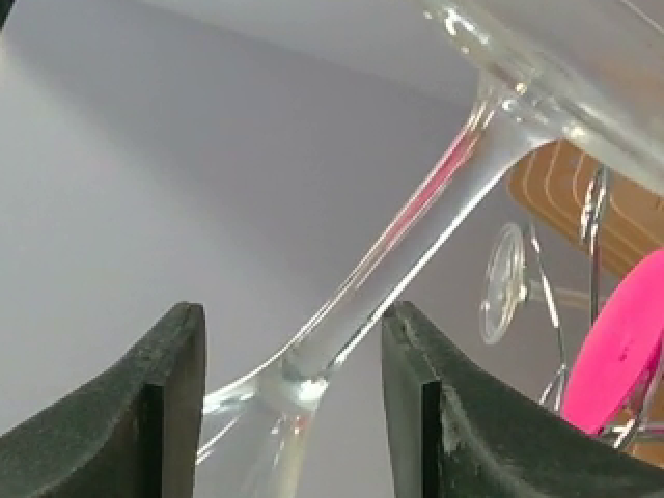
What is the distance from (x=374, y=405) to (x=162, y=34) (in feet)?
1.746

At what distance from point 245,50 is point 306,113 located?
113mm

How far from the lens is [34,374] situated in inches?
36.35

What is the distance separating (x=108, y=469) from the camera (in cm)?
7.7

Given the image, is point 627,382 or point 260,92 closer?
point 627,382

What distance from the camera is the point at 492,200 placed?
102.2cm

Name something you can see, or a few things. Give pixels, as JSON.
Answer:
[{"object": "stem", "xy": [411, 218]}]

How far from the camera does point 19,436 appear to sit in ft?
0.282

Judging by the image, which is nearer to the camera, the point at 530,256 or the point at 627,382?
the point at 627,382

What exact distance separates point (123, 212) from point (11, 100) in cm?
20.3

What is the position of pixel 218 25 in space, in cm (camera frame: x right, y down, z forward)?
(-14.7, -28.8, 104.1)

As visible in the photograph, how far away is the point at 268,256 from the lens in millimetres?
980

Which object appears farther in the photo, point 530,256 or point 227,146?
point 227,146

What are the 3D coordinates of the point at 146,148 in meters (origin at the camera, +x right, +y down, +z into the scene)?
(-0.230, -0.124, 0.996)

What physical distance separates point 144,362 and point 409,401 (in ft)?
0.120

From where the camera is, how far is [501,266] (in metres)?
0.465

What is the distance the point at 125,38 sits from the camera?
1022mm

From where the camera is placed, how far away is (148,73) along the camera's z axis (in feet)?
3.336
